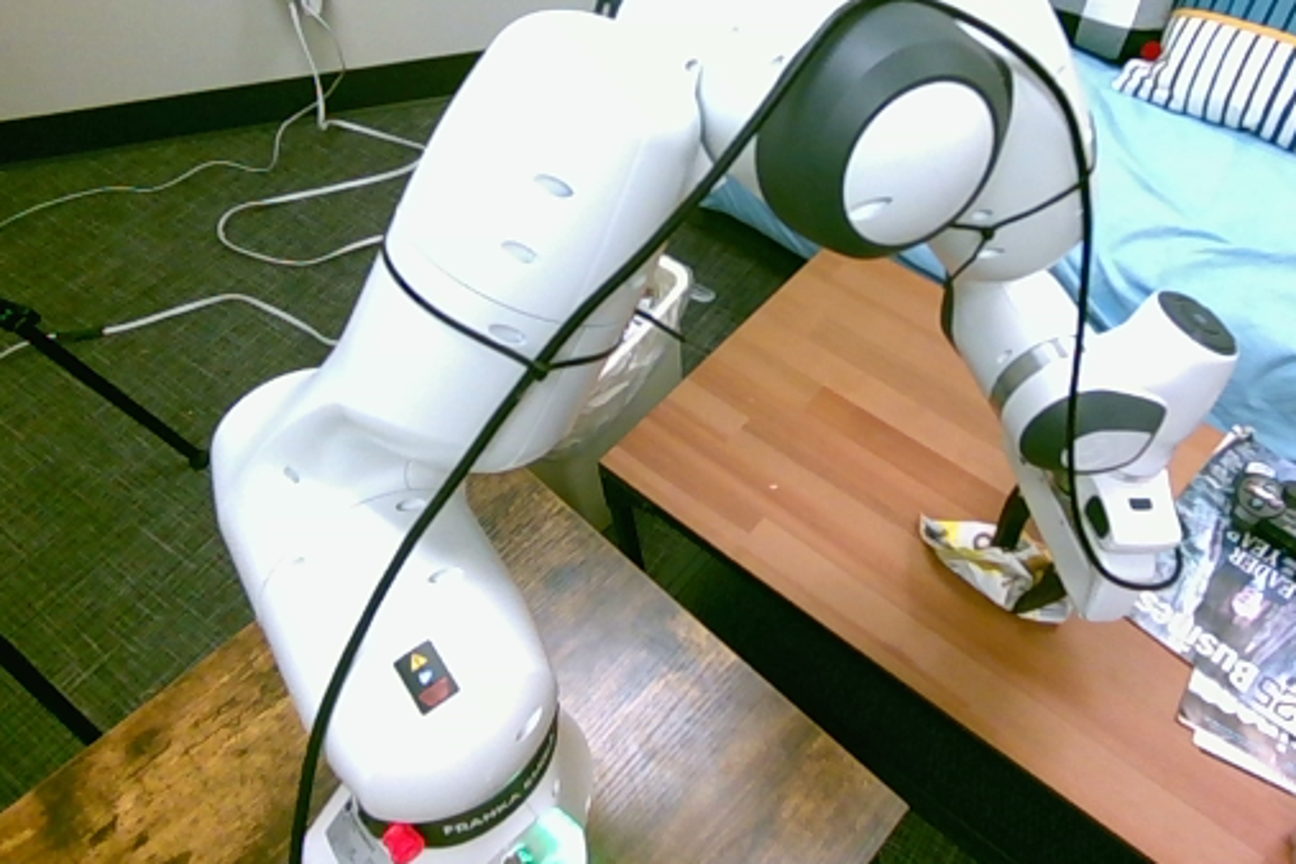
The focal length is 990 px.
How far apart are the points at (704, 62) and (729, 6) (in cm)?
2.5
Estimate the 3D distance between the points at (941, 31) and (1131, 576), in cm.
55.1
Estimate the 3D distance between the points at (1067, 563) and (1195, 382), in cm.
20.6
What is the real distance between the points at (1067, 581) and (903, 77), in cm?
60.0
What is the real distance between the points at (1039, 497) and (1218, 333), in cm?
23.8
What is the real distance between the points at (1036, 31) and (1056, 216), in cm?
10.7
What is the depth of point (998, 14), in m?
0.446
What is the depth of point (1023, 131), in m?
0.463
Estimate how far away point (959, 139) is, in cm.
36.5
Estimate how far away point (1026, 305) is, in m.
0.734
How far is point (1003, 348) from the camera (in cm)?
72.3
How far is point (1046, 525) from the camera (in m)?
0.852
